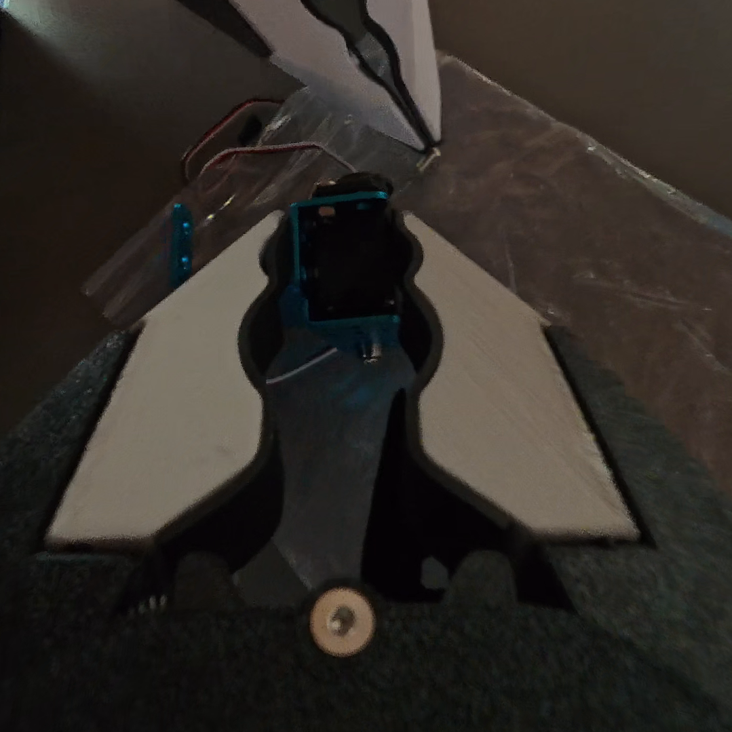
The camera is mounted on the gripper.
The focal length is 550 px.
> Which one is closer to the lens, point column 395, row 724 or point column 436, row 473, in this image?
point column 395, row 724
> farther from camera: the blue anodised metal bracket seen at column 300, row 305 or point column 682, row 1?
point column 682, row 1
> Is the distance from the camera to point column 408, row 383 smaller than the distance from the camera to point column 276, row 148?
yes
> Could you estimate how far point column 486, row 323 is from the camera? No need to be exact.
~9 centimeters
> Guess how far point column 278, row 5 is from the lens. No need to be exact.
~16 centimeters
